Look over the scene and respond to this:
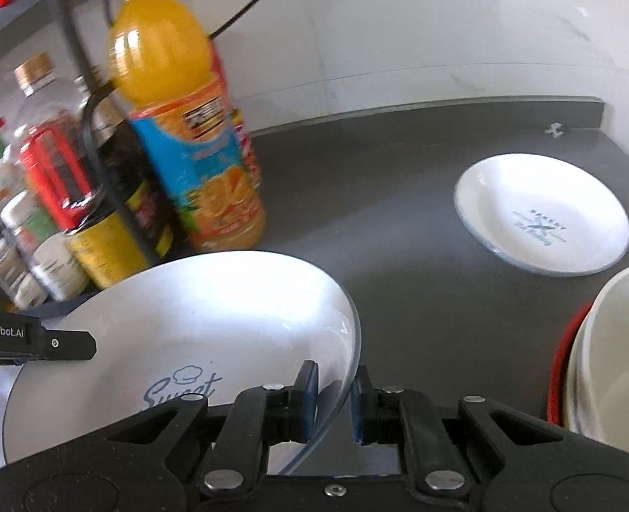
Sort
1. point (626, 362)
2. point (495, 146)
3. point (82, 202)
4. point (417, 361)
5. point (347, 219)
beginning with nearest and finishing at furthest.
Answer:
point (626, 362), point (417, 361), point (82, 202), point (347, 219), point (495, 146)

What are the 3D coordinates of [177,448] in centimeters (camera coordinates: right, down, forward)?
(-2.8, 3.8, 6.4)

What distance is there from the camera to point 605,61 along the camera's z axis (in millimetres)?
356

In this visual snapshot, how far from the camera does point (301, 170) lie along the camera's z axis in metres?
0.44

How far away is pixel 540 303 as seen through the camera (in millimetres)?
254

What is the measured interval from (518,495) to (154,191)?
0.36m

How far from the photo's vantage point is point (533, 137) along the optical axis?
0.42 metres

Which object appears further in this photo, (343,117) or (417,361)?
(343,117)

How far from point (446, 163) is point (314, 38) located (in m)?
0.21

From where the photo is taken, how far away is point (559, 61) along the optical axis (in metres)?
0.37

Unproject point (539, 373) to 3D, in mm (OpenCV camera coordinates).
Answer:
(156, 80, 216)

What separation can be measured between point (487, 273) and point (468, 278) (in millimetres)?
18

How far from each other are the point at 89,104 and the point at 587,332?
337 millimetres

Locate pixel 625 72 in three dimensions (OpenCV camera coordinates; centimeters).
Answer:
(45.3, -28.8, 36.0)

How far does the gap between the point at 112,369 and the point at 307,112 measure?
0.36 m

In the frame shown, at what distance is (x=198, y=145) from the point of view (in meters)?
0.28

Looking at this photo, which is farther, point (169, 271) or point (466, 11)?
point (466, 11)

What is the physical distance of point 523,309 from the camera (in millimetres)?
255

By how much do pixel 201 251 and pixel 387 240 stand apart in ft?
0.59

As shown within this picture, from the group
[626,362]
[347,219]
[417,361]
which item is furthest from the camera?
[347,219]

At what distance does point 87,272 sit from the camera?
370 mm

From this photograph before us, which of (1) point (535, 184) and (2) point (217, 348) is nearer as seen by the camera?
(2) point (217, 348)

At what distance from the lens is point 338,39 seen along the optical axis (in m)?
0.37
